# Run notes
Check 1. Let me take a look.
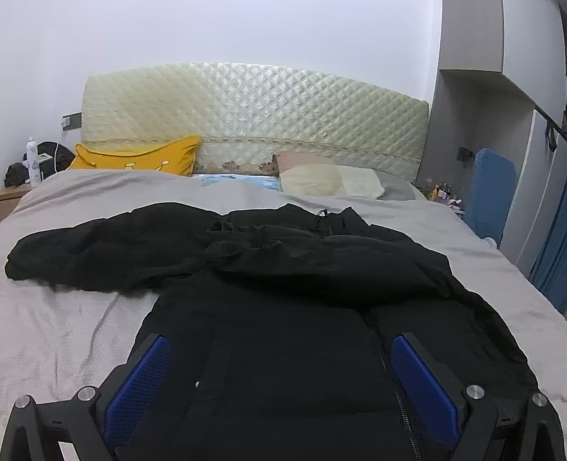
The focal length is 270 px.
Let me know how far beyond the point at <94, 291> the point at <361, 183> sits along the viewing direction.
25.9 inches
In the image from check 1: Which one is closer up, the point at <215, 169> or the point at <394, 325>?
The point at <394, 325>
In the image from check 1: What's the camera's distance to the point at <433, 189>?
53.4 inches
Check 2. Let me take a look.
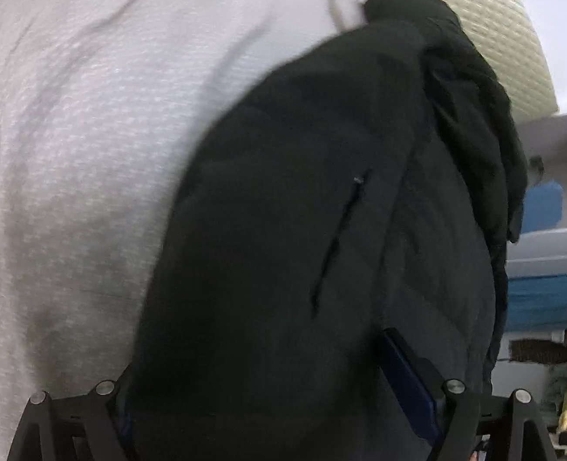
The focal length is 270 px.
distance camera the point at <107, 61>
3.9 inches
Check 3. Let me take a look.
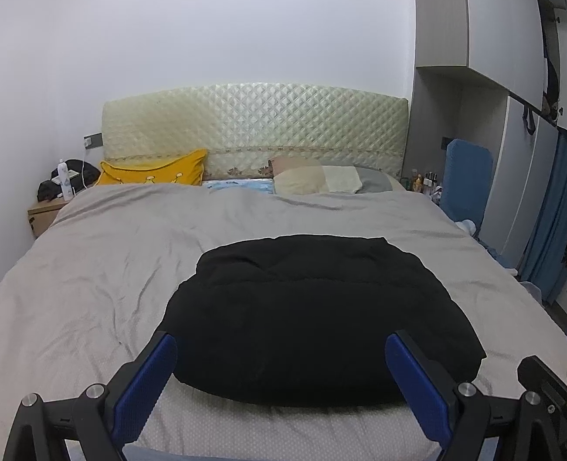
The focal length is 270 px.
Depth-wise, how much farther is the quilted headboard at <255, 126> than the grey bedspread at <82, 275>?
29.3 inches
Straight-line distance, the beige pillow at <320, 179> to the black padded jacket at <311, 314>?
37.1 inches
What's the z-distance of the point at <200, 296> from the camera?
14.5 inches
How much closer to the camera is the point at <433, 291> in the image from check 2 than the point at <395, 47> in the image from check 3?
42.6 inches
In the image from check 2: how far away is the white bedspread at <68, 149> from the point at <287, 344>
5.0 inches
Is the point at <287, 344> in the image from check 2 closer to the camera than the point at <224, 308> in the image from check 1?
Yes
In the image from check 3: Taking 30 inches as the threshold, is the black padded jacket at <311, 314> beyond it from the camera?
No
